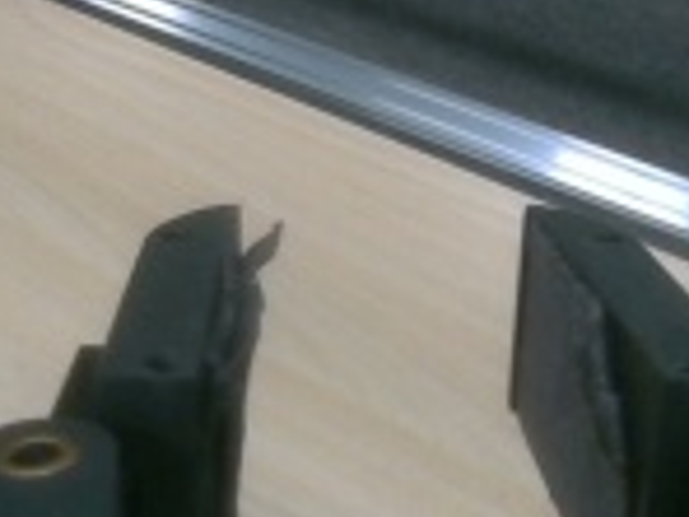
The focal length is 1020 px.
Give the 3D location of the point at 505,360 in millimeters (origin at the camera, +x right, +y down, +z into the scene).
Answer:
(57, 36, 369)

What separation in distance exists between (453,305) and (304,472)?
88 millimetres

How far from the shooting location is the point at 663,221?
1209 millimetres

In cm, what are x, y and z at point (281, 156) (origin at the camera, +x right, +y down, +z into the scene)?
(-2.7, -4.4, 42.9)

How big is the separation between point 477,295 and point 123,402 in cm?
32.8

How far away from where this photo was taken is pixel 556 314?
3.83 inches

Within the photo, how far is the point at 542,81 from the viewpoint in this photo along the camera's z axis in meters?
1.352

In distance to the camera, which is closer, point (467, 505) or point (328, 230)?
point (467, 505)

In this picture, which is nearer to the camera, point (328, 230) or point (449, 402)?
point (449, 402)

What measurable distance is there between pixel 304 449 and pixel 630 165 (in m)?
0.973

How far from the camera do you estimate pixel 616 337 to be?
8.3 centimetres

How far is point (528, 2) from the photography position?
1442 millimetres

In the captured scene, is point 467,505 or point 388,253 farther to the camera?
point 388,253

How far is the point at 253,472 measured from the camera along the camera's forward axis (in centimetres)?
34.0

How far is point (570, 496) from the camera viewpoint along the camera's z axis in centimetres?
9.3

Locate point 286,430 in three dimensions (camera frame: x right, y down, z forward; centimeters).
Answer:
(-2.1, 5.9, 35.1)

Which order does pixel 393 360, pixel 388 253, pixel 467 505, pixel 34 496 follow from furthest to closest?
1. pixel 388 253
2. pixel 393 360
3. pixel 467 505
4. pixel 34 496

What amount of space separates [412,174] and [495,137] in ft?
2.847

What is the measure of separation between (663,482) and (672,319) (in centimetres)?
1.3

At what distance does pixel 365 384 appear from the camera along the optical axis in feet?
1.189

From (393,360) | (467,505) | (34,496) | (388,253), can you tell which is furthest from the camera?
(388,253)

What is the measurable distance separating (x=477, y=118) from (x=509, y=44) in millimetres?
170

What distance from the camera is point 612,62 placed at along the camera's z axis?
137.2cm
